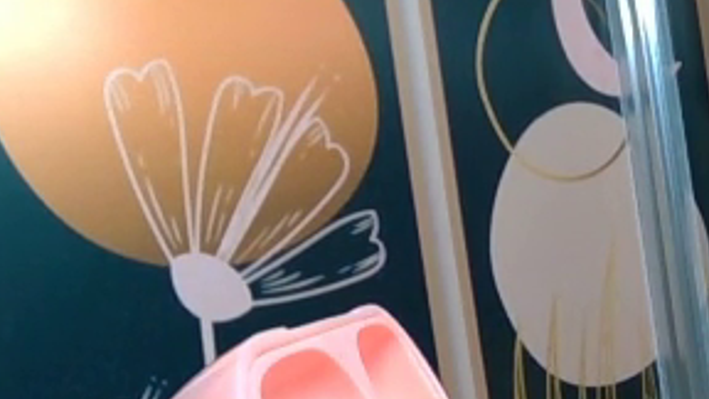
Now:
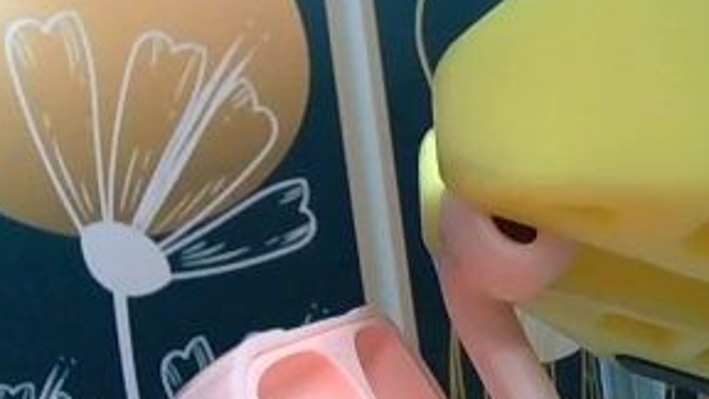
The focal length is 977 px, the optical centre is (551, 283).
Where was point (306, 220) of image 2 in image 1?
[376, 249]
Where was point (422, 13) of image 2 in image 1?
[482, 53]
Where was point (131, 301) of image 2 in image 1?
[216, 326]
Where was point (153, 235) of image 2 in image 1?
[236, 264]
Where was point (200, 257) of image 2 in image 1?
[279, 285]
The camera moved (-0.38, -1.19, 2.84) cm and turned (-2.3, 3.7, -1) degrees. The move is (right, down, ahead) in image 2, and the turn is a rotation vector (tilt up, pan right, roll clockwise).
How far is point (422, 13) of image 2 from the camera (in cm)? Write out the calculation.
Same point in image 1: (482, 53)
Lens distortion: small
Corrected for the turn = (482, 53) rotated by (2.3, -3.7, 1) degrees = (422, 8)
Parallax in y = 8 − 13 = -5 px, too small to triangulate
Depth by eye ≈ 75.4 cm
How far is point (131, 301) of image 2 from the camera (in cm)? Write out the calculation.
Same point in image 1: (216, 326)
Lens distortion: small
Corrected for the turn = (216, 326) rotated by (2.3, -3.7, 1) degrees = (144, 281)
Parallax in y = 281 − 301 = -20 px
Pixels from centre = 281 − 283 = -2 px
Depth = (focal length × move down − pixels from centre × move ahead) / parallax = (977 × (-1.19) − (-2) × 2.84) / (-20) = (-1162.63 − (-5.68)) / (-20) = -1156.95 / (-20) = 57.8 cm
